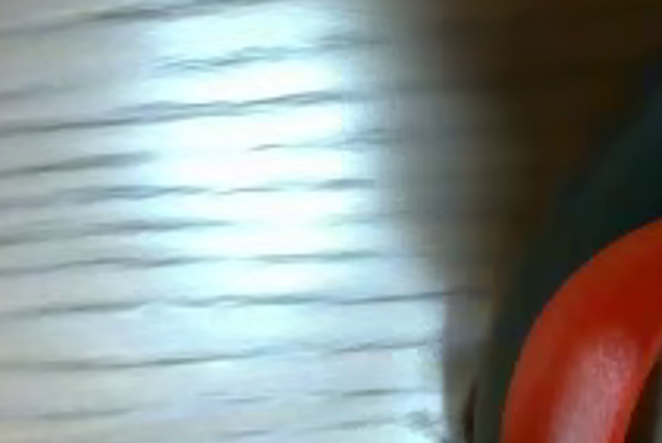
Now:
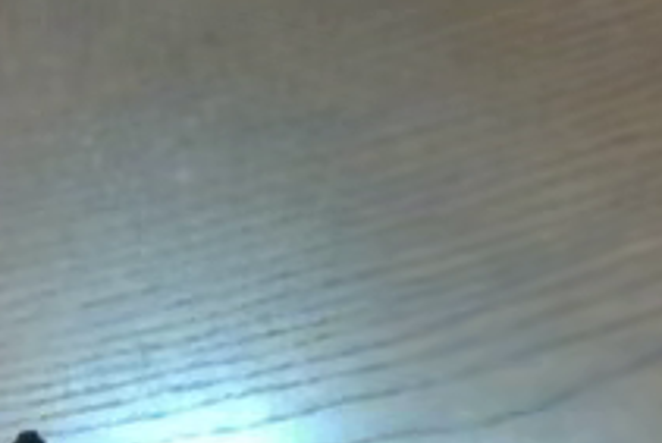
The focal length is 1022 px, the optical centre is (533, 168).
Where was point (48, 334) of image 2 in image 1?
out of view
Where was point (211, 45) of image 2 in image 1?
out of view
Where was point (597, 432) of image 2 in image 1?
out of view
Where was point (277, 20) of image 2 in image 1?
out of view
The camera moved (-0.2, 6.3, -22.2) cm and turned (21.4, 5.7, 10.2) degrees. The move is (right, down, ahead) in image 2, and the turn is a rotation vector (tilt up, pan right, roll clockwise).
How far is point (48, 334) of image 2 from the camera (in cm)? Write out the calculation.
Match in image 1: out of view, so can't triangulate
Depth by eye ≈ 30.2 cm
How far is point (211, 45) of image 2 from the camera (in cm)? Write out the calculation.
Match in image 1: out of view, so can't triangulate
Depth by eye ≈ 29.4 cm
